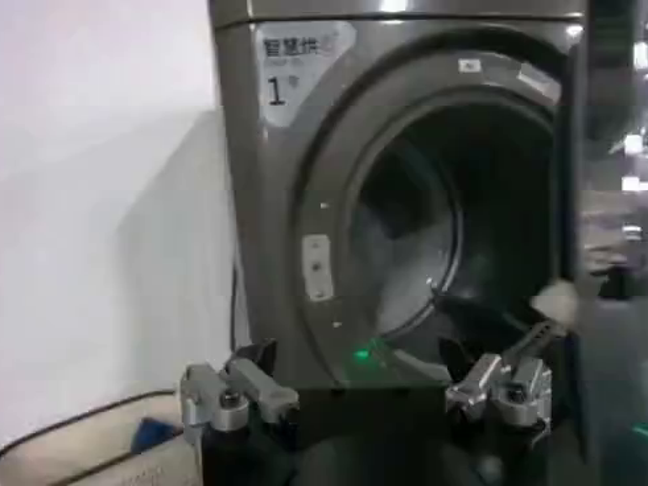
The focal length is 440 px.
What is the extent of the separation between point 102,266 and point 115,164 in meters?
0.296

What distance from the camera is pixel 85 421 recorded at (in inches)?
44.12

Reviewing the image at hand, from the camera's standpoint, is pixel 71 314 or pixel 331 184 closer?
pixel 331 184

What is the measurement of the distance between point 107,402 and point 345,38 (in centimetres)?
120.6

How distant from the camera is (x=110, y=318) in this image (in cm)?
128.1

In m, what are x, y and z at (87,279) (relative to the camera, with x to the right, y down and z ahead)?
(-0.674, 0.104, 1.270)

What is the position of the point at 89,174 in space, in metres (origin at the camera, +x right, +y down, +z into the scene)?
(-0.669, -0.194, 1.271)

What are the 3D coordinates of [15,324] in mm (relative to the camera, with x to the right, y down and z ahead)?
(-857, 226, 1238)

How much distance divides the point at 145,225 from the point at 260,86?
881mm

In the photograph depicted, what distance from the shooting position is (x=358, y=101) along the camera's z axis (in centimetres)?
58.2

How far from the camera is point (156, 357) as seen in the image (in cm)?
130.4

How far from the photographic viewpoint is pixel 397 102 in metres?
0.598

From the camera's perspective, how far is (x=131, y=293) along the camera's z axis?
1.292 metres

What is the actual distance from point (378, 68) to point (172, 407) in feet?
3.250

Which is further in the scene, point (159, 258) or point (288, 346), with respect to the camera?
point (159, 258)

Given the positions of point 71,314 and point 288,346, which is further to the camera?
point 71,314

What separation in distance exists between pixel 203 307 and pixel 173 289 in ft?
0.335

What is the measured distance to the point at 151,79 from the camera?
4.290 feet

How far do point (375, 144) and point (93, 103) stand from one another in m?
1.026

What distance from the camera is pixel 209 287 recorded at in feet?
4.390

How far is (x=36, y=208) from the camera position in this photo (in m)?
1.246
